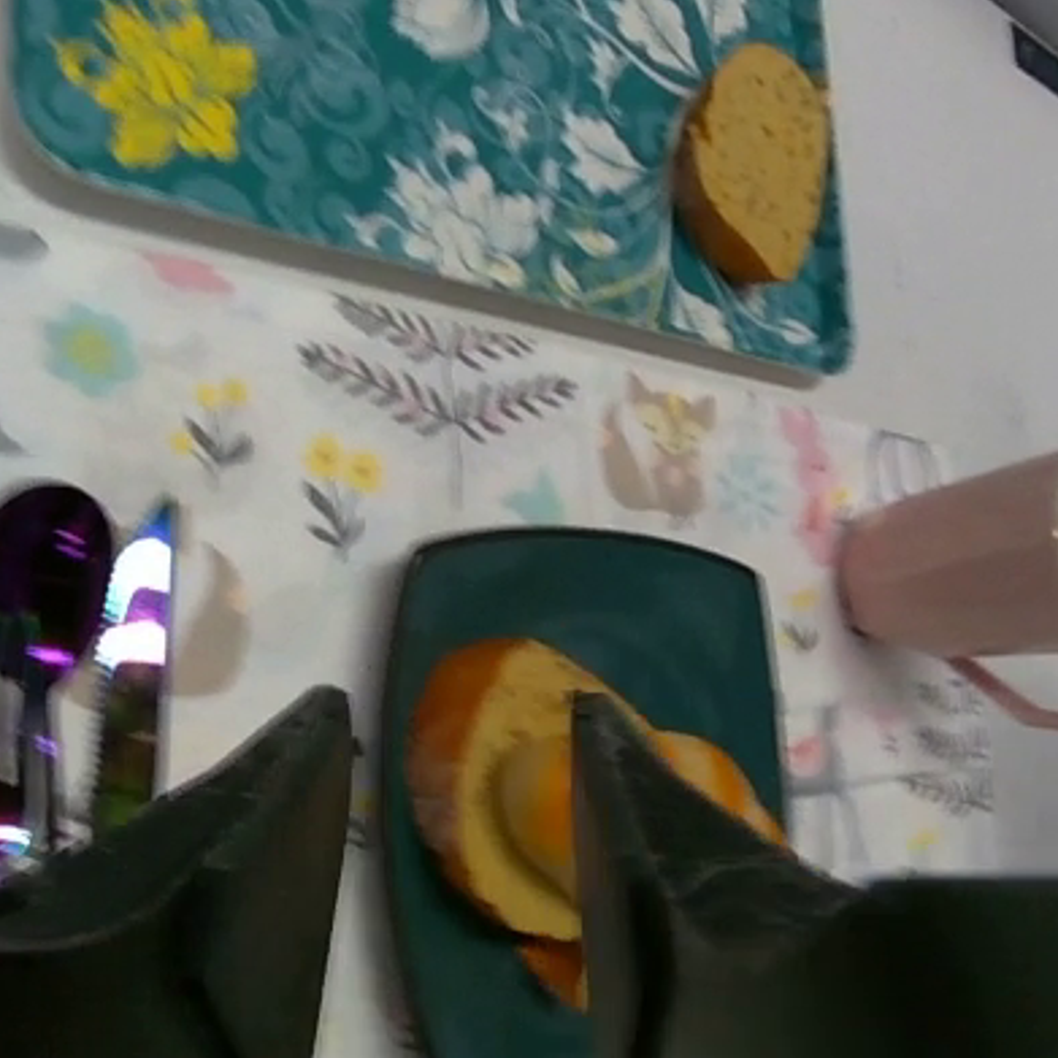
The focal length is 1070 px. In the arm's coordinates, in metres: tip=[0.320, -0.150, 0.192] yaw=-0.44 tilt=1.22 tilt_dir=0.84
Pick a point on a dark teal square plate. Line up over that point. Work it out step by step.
Dark teal square plate: at (664, 618)
Going straight down, the gripper lands at: (77, 776)
Gap right in the picture ≈ 0.198 m
Gap up in the picture ≈ 0.066 m
Picture right, in the arm's axes = (cos(yaw), sin(yaw)) = (cos(-0.44), sin(-0.44)) = (0.905, -0.426)
Picture up, in the arm's axes = (-sin(yaw), cos(yaw)) = (0.426, 0.905)
Move = gap right * picture right + gap up * picture up = 0.198 * (0.905, -0.426) + 0.066 * (0.426, 0.905) = (0.207, -0.025) m
Goal = tip + move = (0.320, -0.150) + (0.207, -0.025) = (0.527, -0.175) m
Distance to move = sqrt(0.207^2 + (-0.025)^2) = 0.209 m
Lined up already (within 0.02 m)? 0.209 >= 0.02, so no
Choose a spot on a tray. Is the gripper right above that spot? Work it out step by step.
Tray: at (453, 109)
Going straight down, the gripper lands at: (77, 776)
Gap right in the picture ≈ 0.107 m
Gap up in the picture ≈ 0.248 m
Picture right, in the arm's axes = (cos(yaw), sin(yaw)) = (cos(-0.44), sin(-0.44)) = (0.905, -0.426)
Picture up, in the arm's axes = (-sin(yaw), cos(yaw)) = (0.426, 0.905)
Move = gap right * picture right + gap up * picture up = 0.107 * (0.905, -0.426) + 0.248 * (0.426, 0.905) = (0.202, 0.179) m
Goal = tip + move = (0.320, -0.150) + (0.202, 0.179) = (0.522, 0.029) m
Distance to move = sqrt(0.202^2 + 0.179^2) = 0.270 m
Lined up (within 0.02 m)? 0.270 >= 0.02, so no
